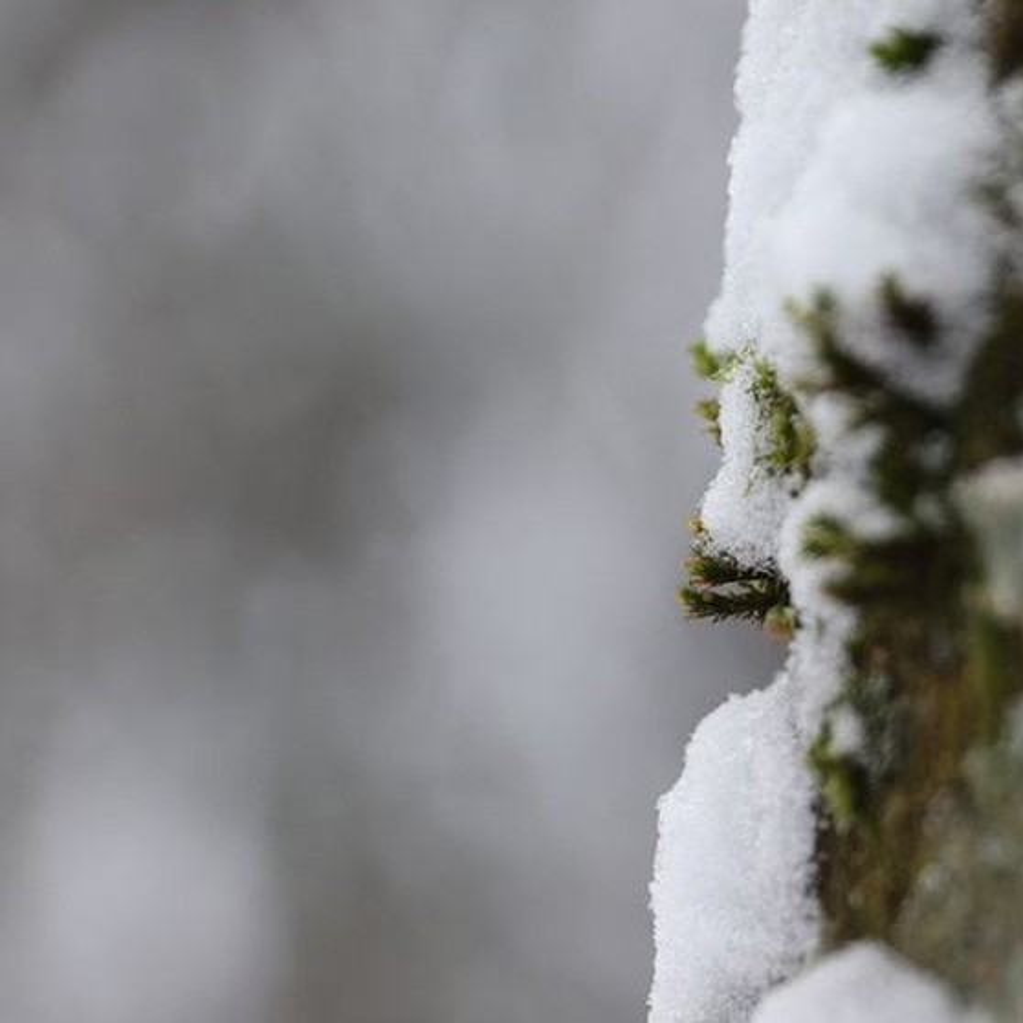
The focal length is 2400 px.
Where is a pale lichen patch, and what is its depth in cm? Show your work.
Position in the image: (1012, 530)
Edge pixels: (1011, 457), (1016, 622)
Span in the image = √((1016 - 1011)² + (622 - 457)²) = 165 px
Real span ≈ 1.7 cm
Depth = focal length · real span / span in the image = 2400 · 1.7 / 165 = 24.7 cm
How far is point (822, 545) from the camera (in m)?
0.270
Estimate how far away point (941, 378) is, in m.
0.256
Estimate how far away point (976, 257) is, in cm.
25.2
